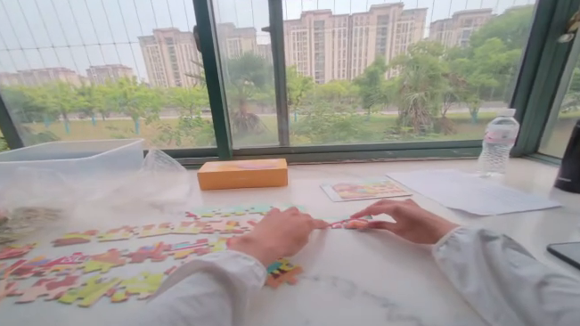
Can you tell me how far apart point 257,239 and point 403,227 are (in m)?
0.222

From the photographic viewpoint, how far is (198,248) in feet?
1.432

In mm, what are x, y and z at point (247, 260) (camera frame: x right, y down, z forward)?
(-46, 141, 303)

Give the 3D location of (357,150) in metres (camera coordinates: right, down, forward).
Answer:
(0.231, -0.057, 0.977)

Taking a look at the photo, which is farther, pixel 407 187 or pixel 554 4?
pixel 554 4

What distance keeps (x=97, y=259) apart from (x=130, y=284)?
10.7 centimetres

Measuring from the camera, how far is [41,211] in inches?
20.90

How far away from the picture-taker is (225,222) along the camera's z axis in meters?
0.522

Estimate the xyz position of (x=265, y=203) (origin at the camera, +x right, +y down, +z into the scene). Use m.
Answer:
(-0.053, 0.118, 0.609)

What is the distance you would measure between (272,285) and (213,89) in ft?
2.299

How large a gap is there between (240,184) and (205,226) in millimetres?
202

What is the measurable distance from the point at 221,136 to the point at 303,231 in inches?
22.60

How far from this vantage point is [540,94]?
34.90 inches

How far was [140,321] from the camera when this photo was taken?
231mm

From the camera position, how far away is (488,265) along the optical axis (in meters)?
0.313

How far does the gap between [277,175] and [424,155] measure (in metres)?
0.570

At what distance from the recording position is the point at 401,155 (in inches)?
38.15

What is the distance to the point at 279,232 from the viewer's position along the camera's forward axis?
0.365 meters

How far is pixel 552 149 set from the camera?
96.0cm
